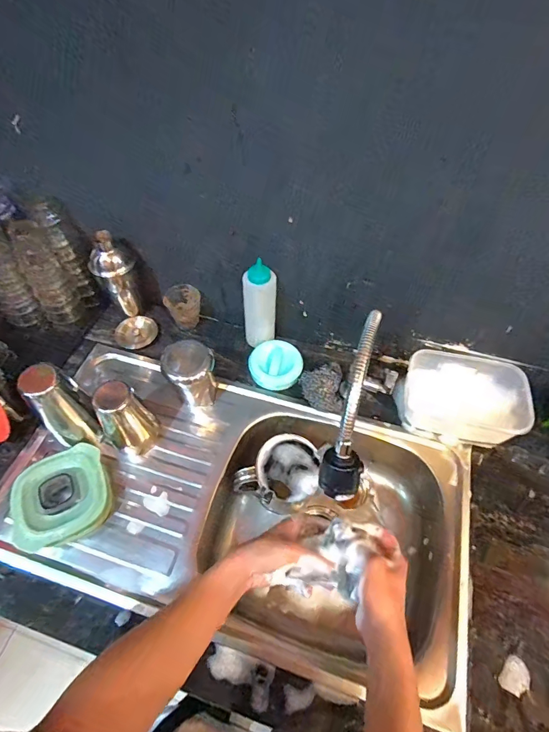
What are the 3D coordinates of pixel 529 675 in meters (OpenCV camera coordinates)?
(0.335, 0.408, 0.510)

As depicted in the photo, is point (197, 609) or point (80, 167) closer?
point (197, 609)

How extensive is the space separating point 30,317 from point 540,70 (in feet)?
2.951

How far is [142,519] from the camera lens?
616 mm

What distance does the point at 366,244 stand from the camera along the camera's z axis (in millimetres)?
605

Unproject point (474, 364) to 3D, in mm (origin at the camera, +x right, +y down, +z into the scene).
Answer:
(369, -4, 713)

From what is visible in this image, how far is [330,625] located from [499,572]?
27.6 centimetres

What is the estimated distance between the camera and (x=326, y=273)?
2.226 feet

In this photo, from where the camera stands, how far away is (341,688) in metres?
0.498

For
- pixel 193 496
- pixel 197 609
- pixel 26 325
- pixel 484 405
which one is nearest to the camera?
pixel 197 609

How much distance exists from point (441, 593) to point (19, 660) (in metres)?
1.391

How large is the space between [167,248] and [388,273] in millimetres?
426

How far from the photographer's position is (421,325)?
0.697 meters

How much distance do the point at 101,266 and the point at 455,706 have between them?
2.841ft

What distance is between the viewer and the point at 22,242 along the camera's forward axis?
2.193ft

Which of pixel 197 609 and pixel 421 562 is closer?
pixel 197 609

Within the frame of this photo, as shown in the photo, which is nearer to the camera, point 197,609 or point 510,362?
point 197,609

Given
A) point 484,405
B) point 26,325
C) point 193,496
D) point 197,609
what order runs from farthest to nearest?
1. point 26,325
2. point 484,405
3. point 193,496
4. point 197,609

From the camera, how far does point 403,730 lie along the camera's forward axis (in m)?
0.359

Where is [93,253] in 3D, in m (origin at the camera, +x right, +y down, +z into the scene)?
(-0.342, -0.212, 0.732)

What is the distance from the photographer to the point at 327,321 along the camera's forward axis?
2.522 ft

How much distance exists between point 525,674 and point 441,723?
13.2 centimetres

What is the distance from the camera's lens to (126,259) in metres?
0.729
